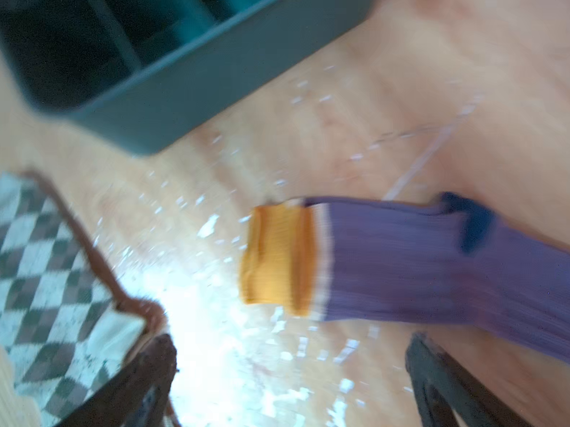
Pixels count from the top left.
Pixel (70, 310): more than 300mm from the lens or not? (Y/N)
N
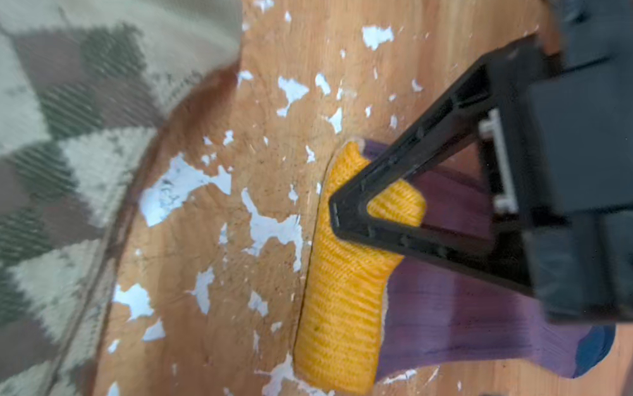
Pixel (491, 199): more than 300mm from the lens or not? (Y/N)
N
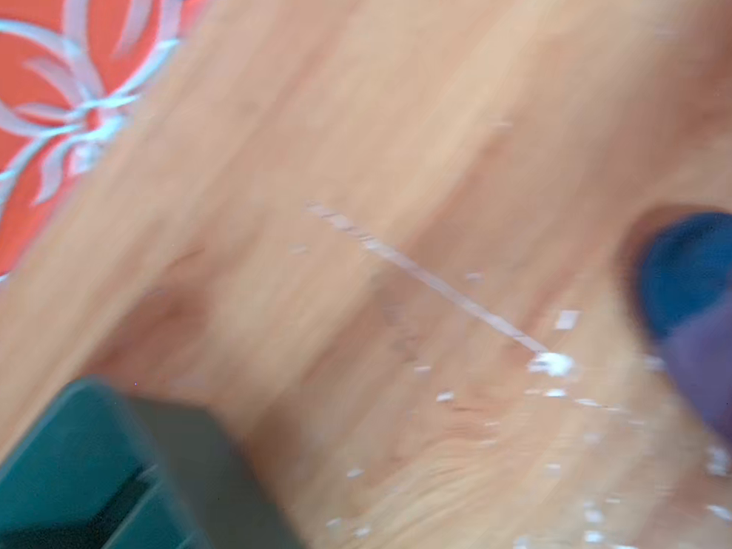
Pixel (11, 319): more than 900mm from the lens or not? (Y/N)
N
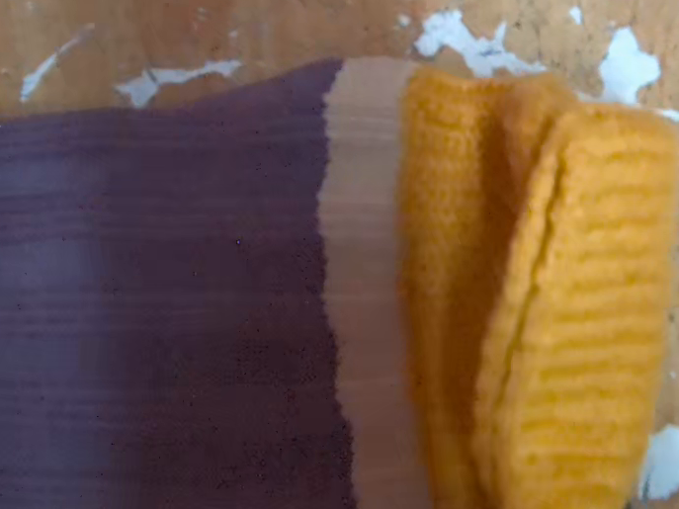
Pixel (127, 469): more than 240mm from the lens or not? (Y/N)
N
